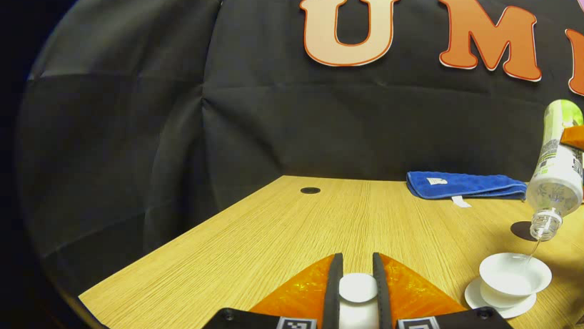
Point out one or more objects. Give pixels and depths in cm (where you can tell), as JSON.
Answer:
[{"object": "white teacup lid", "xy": [358, 306], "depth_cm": 8.8}, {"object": "dark round coaster", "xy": [525, 229], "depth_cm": 25.0}, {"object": "folded blue cloth", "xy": [464, 184], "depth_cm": 51.3}, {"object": "cup", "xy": [515, 276]}]

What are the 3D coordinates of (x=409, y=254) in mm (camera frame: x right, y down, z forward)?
(171, 161, 293)

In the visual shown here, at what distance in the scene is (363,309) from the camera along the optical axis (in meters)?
0.09

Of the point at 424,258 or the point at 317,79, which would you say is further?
the point at 317,79

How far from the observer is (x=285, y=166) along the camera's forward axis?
791 mm

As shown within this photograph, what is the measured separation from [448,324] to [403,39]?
74.8cm

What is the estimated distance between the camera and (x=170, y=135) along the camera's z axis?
0.59 m

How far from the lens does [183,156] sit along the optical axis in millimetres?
652

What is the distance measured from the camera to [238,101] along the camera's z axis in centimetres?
71.2

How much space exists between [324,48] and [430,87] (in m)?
0.36

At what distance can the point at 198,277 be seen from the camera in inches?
10.13

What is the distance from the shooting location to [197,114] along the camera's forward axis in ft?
2.23

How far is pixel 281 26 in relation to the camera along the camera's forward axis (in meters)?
0.65

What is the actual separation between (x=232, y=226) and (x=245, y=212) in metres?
0.08

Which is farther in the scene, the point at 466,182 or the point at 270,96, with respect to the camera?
the point at 270,96

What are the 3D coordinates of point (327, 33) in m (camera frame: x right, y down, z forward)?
(0.083, -0.474, 0.615)

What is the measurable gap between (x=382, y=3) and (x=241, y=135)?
67.7cm
